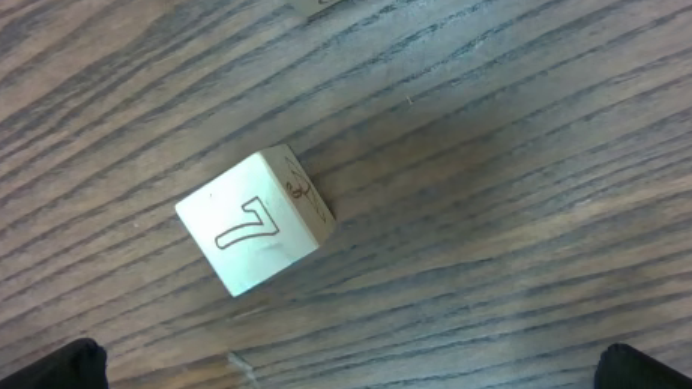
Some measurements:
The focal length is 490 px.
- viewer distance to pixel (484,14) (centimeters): 14.1
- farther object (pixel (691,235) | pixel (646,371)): pixel (691,235)
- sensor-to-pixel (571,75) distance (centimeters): 14.0
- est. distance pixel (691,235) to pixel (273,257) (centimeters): 12.5
